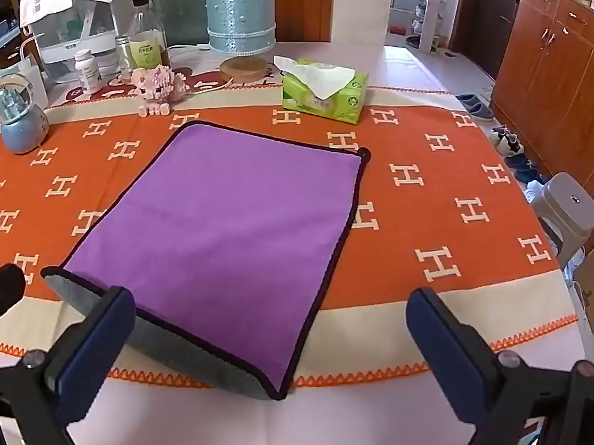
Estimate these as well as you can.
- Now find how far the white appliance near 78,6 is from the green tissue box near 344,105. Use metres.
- 0.628 metres
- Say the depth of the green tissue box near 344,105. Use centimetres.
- 50.0 centimetres
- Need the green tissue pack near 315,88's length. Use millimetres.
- 135 millimetres
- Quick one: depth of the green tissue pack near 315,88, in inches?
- 19.0 inches
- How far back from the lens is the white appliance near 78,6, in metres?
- 0.558 metres
